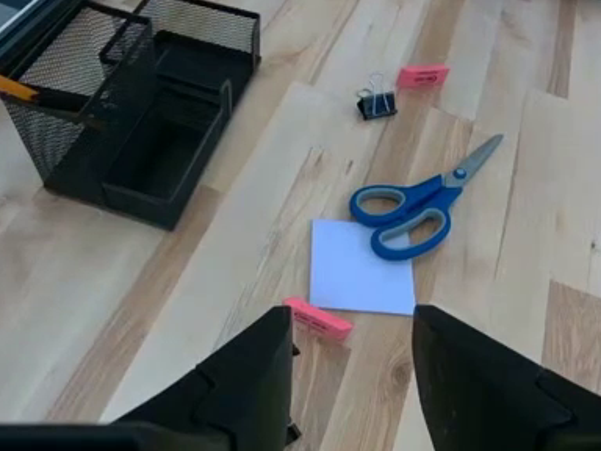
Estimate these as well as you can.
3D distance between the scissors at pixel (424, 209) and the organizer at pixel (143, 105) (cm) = 24
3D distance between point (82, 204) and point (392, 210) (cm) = 24
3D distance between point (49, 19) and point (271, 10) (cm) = 22
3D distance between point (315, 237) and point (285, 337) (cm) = 30
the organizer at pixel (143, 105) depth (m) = 0.40
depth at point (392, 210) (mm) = 419
